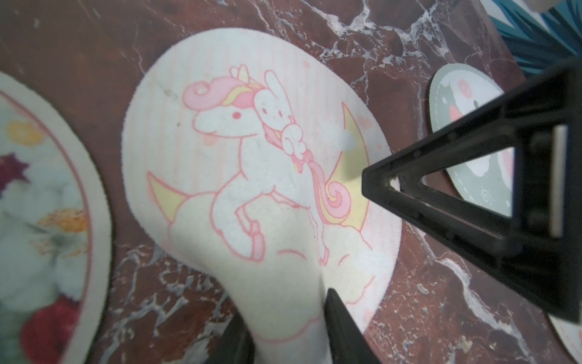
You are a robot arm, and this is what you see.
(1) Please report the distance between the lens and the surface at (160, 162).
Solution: Approximately 0.086m
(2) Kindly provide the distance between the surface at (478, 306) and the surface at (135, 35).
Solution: Approximately 0.278m
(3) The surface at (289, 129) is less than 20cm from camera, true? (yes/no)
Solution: Yes
